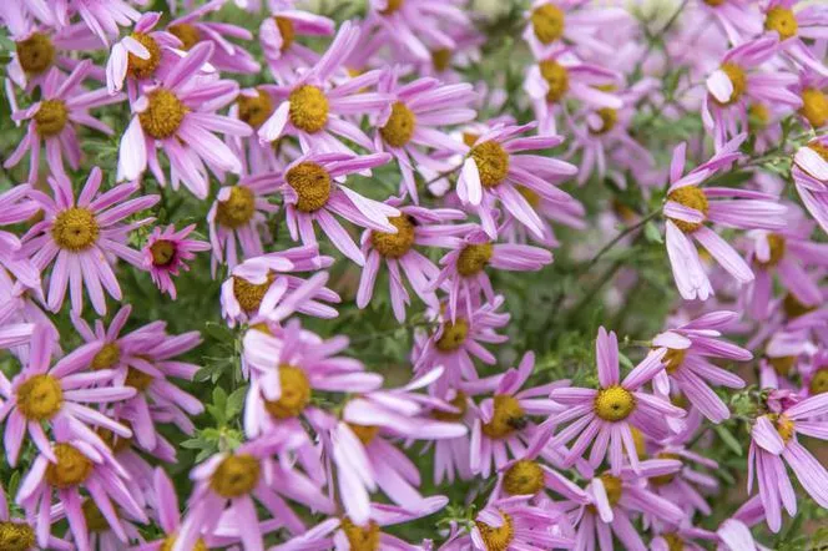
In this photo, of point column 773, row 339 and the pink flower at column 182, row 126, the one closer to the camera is the pink flower at column 182, row 126.
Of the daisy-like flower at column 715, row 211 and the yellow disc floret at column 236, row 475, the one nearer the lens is the yellow disc floret.
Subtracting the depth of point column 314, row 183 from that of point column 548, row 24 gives 127 mm.
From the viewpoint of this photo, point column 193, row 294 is 586 mm away.
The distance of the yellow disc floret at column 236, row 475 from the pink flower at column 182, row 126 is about 139 mm.
